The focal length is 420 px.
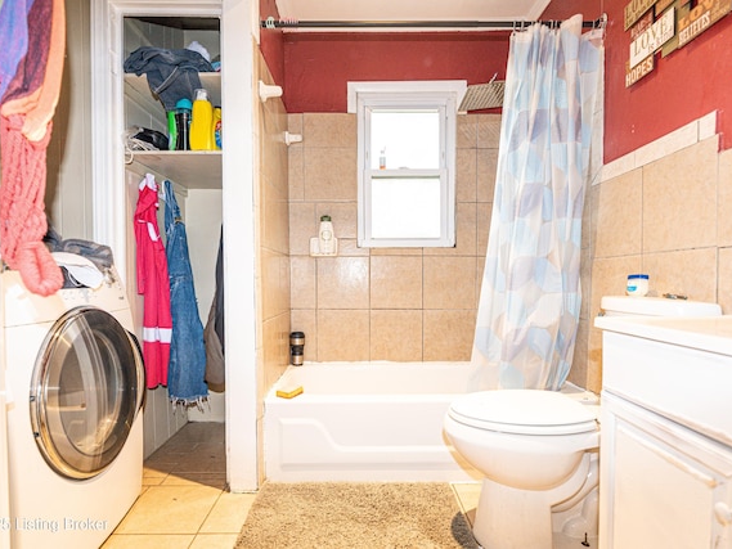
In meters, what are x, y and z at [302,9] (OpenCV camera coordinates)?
(-0.36, -1.54, 2.43)

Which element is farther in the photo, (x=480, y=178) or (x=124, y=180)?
(x=480, y=178)

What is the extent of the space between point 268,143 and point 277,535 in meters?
1.63

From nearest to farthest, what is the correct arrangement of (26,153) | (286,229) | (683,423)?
(683,423) → (26,153) → (286,229)

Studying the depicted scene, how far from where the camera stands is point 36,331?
3.69 ft

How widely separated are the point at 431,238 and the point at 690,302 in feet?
5.09

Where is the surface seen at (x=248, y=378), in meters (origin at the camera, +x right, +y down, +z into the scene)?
(-0.49, 0.44, 1.77)

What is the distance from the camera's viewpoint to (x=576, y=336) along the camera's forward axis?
1.91 m

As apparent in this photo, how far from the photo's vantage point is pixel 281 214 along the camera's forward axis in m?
2.30

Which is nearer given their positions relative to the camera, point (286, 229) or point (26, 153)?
point (26, 153)

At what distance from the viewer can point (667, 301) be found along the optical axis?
1192mm

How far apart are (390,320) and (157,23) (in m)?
2.14

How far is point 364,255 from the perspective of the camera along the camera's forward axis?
8.38 ft

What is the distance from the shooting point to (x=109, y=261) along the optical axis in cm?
153

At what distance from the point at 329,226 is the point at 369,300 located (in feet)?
1.66

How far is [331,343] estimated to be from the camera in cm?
256

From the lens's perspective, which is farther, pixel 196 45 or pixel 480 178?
pixel 480 178

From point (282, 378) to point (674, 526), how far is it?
1.78 meters

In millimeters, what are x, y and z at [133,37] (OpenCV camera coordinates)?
(-1171, -1192, 2128)

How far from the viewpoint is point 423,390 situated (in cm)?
250

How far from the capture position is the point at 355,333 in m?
2.56

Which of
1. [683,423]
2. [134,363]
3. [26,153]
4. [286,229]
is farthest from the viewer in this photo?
[286,229]

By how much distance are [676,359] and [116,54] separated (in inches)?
89.8
